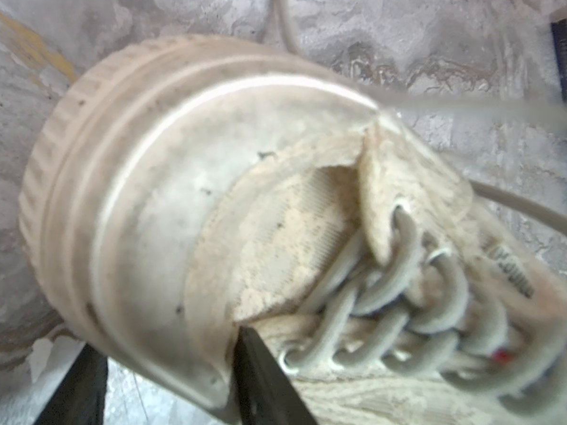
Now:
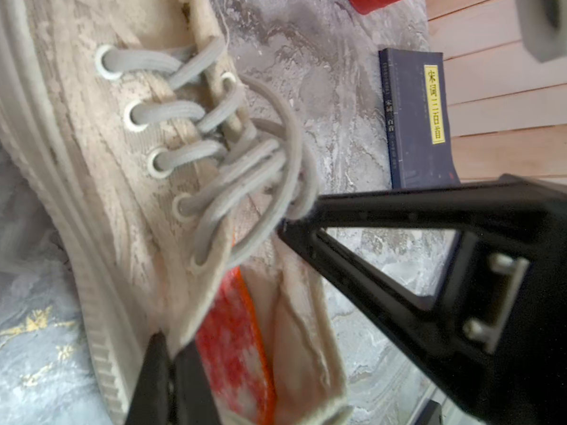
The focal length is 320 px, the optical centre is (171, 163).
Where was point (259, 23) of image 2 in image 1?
[393, 77]
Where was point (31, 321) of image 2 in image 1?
out of view
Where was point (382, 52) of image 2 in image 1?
[559, 25]
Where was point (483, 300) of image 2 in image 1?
out of view
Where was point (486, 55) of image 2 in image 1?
out of view
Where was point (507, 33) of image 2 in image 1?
out of view
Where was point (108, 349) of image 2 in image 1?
out of view
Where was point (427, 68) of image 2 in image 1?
out of view
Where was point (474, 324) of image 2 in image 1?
out of view
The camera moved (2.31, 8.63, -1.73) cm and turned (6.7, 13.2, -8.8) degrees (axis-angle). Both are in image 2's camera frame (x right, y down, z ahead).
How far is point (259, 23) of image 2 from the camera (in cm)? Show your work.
In image 1: (393, 77)
Lens distortion: small, but non-square pixels can throw off triangulation
Depth by eye ≈ 22.4 cm
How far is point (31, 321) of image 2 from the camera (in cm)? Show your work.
In image 1: out of view, so can't triangulate
Depth by eye ≈ 12.6 cm
